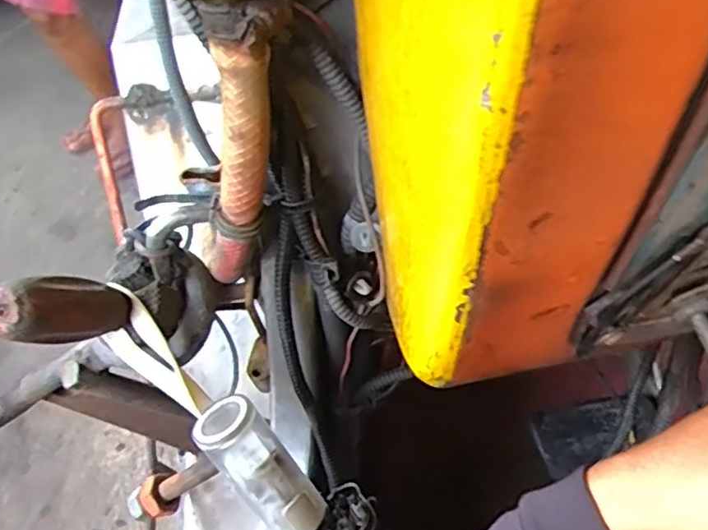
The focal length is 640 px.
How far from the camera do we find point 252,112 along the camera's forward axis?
0.237m

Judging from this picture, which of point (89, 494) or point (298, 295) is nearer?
point (298, 295)

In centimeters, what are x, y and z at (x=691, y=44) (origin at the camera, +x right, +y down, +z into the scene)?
(6.1, -4.0, 11.7)

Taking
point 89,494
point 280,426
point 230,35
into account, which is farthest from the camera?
point 89,494

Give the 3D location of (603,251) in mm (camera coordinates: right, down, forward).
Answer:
(66, -3, 169)

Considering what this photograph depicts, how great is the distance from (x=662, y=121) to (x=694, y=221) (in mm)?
44

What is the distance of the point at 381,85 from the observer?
0.815 ft

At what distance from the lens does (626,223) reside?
0.523 feet

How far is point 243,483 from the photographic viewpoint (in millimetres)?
309

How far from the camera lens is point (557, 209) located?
0.481ft

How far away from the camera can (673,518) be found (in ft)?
0.572

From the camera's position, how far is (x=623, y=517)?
0.183 meters

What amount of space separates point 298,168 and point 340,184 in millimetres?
30

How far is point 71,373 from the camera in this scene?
1.103ft

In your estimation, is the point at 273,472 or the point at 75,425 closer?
the point at 273,472

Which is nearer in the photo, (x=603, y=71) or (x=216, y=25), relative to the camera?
(x=603, y=71)

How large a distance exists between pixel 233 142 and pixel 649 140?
155 millimetres

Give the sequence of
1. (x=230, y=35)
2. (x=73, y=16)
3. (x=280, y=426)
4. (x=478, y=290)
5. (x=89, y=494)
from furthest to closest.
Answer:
(x=73, y=16) > (x=89, y=494) > (x=280, y=426) > (x=230, y=35) > (x=478, y=290)

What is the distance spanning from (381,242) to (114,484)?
122.8cm

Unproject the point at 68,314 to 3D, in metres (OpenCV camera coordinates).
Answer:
(-0.113, 0.020, 0.252)

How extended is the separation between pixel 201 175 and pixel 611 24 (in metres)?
0.233

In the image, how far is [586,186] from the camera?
143 mm

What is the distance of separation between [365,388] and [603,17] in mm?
308
